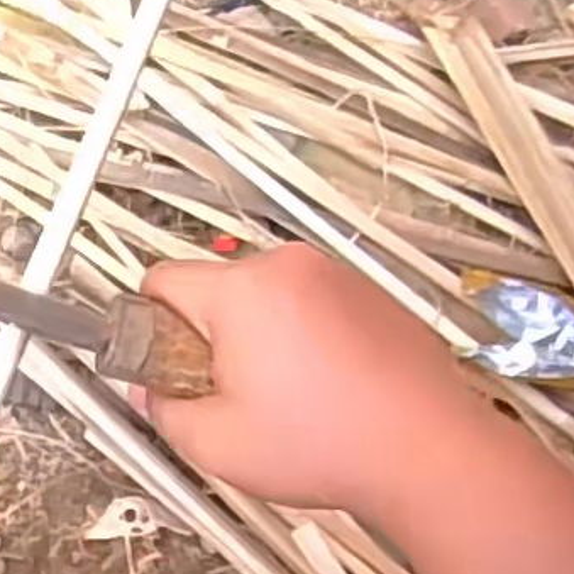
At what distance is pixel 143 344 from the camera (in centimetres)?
34.4

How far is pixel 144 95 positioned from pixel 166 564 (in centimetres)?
39.6

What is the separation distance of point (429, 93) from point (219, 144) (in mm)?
202

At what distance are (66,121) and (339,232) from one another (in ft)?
0.876

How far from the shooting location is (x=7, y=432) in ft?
2.610

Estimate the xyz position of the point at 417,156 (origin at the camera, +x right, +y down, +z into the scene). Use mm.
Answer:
(110, -112, 877)

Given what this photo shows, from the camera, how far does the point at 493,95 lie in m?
0.868

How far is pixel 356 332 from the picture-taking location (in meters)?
0.335

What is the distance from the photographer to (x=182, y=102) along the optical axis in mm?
860

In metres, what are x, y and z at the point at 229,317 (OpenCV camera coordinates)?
(-0.020, 0.011, 0.341)

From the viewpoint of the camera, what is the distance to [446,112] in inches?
36.02

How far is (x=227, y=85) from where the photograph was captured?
0.896 m

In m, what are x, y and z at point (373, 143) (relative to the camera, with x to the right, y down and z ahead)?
(0.073, -0.126, 0.884)

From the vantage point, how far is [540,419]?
811 mm

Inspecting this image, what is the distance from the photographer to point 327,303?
339 millimetres
